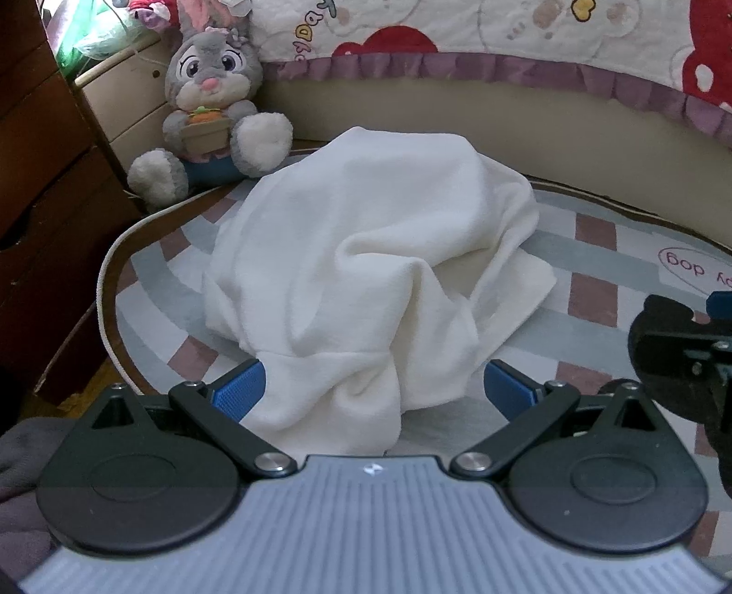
Question: Which has the lower depth value, the point at (439, 262) or the point at (326, 441)?
Answer: the point at (326, 441)

Question: Of the point at (608, 274) and the point at (398, 332), which sits deeper in the scene?
Answer: the point at (608, 274)

Question: Quick one: depth of the point at (657, 230), in cm? No need to be exact.
Answer: ~40 centimetres

Question: Give me the range from the camera to the point at (294, 180). [cm] No need to be exact.
Answer: ~37 centimetres

